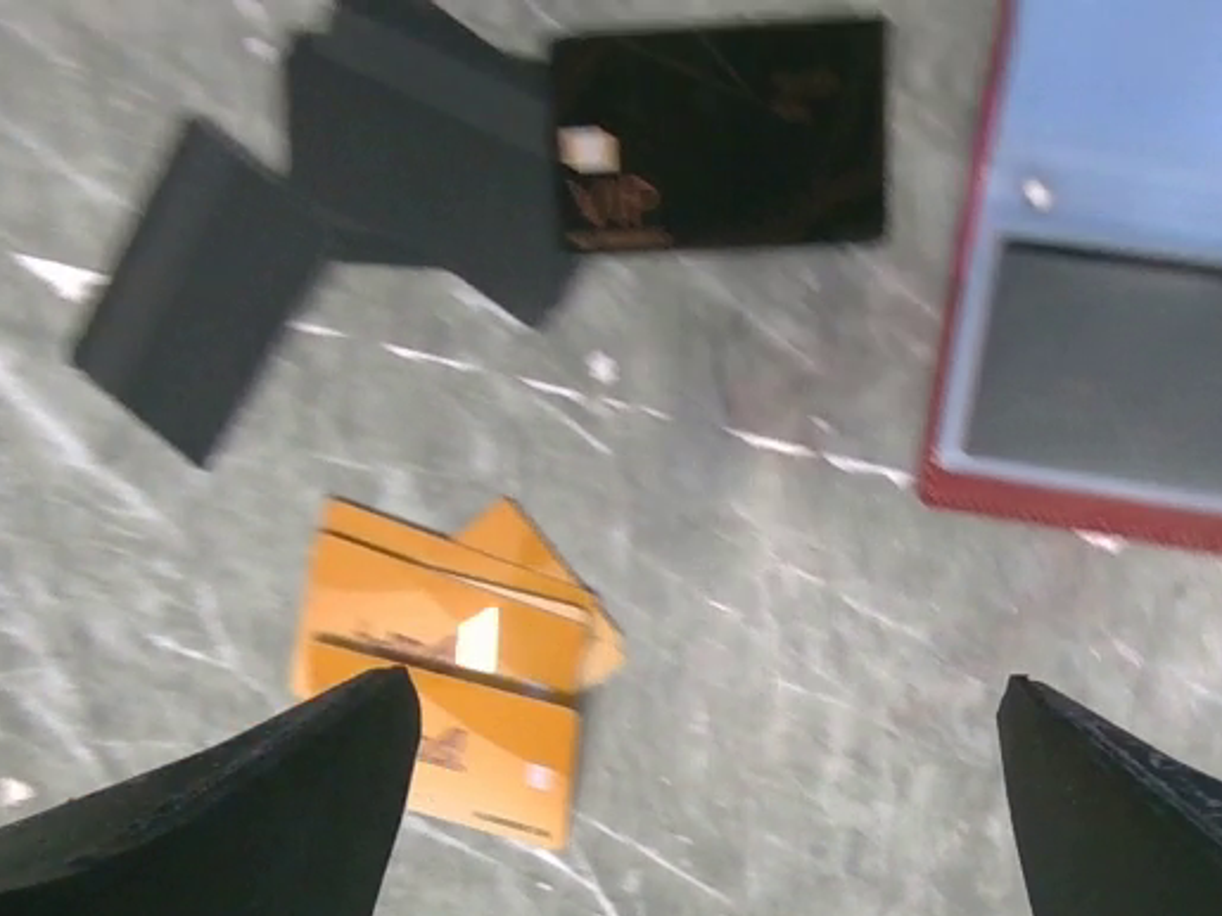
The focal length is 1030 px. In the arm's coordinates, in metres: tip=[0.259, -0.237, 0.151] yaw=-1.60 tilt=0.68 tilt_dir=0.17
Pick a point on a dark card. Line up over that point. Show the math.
Dark card: pixel (1156, 369)
Going straight down, the gripper lands at: (807, 528)
Error right in the image ≈ 0.086 m
Error up in the image ≈ 0.045 m
Image right, in the arm's axes = (cos(yaw), sin(yaw)) = (cos(-1.60), sin(-1.60)) = (-0.029, -1.000)
Image up, in the arm's axes = (-sin(yaw), cos(yaw)) = (1.000, -0.029)
Move = error right × image right + error up × image up = 0.086 × (-0.029, -1.000) + 0.045 × (1.000, -0.029) = (0.043, -0.087) m
New position = tip + move = (0.259, -0.237) + (0.043, -0.087) = (0.302, -0.324) m
Distance to move = √(0.043² + (-0.087)²) = 0.097 m
Lined up before the move (within 0.02 m)? 0.097 ≥ 0.02, so no
